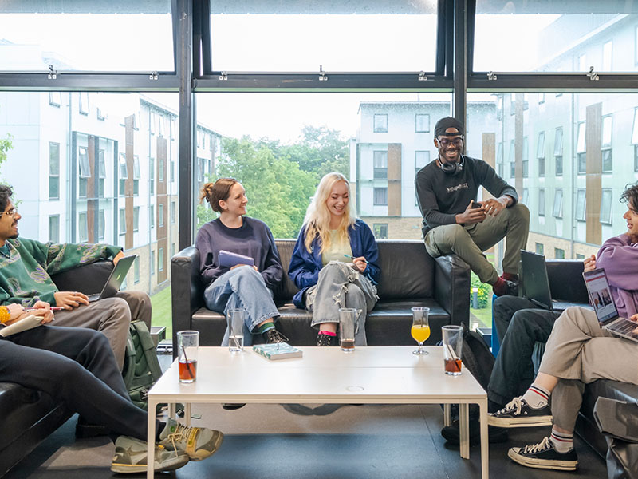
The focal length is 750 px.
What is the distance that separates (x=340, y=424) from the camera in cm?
356

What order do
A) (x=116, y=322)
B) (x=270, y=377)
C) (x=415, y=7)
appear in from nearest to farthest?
(x=270, y=377) → (x=116, y=322) → (x=415, y=7)

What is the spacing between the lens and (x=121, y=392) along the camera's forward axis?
10.1ft

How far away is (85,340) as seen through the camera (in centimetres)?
317

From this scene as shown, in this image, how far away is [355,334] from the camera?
3.58 metres

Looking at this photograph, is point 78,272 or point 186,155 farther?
point 186,155

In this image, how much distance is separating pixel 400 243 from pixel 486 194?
93cm

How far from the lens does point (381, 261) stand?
4.63 meters

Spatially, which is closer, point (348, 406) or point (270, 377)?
point (270, 377)

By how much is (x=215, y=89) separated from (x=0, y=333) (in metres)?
2.56

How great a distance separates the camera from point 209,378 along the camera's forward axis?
2.77 metres

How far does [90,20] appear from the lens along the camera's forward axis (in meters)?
5.04

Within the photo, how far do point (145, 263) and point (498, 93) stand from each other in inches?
107

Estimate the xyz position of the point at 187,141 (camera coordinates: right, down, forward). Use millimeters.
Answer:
(-874, -652, 5067)

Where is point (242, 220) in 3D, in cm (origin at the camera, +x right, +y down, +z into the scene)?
(-46, -11, 451)

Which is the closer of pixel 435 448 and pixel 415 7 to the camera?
pixel 435 448

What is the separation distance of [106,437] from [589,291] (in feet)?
7.08

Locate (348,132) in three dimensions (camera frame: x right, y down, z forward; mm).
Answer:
(209, -741, 5246)

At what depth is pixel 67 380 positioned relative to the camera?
2867mm

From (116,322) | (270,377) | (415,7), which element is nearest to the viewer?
(270,377)

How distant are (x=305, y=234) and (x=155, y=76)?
5.14ft

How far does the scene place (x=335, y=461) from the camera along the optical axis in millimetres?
3044

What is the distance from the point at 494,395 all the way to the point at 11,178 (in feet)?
11.6
